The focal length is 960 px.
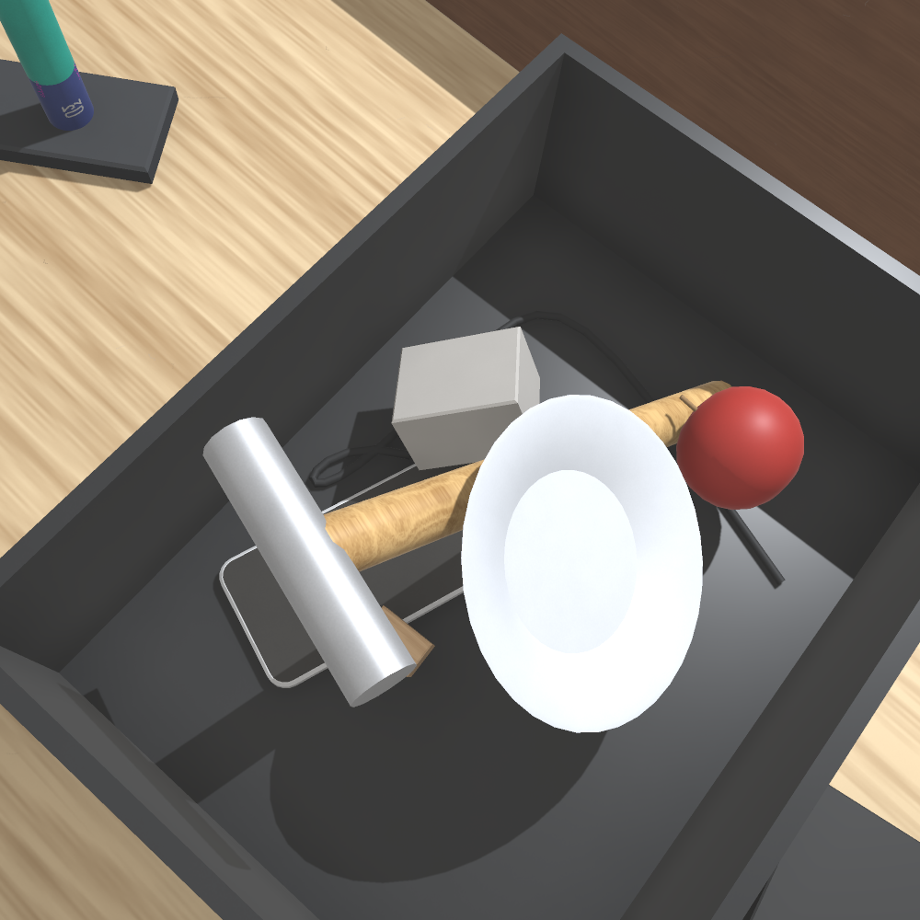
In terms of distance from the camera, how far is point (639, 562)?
0.44 metres

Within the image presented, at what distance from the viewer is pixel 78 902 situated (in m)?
0.44

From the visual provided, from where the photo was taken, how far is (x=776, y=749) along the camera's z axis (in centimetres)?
42.2

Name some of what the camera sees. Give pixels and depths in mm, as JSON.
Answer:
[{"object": "hammer", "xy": [359, 539], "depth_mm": 353}, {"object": "block", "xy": [462, 396], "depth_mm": 469}]

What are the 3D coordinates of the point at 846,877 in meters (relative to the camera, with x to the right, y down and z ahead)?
(0.168, 0.181, 0.417)

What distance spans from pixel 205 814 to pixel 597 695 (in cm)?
19.3

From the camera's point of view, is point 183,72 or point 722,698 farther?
point 183,72

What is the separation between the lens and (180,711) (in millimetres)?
472

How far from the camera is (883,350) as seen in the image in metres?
0.49

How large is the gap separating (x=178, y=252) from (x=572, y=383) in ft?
0.80

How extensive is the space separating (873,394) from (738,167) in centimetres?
14.8

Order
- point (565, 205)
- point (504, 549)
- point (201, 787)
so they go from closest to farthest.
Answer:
point (504, 549) → point (201, 787) → point (565, 205)

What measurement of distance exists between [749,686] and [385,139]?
39.0 centimetres

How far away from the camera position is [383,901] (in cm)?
44.7

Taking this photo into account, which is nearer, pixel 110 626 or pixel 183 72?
pixel 110 626

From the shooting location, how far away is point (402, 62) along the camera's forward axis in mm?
628

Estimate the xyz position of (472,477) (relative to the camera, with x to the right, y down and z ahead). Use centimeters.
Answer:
(0.5, 0.7, 39.7)

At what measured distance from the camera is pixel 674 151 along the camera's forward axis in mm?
484
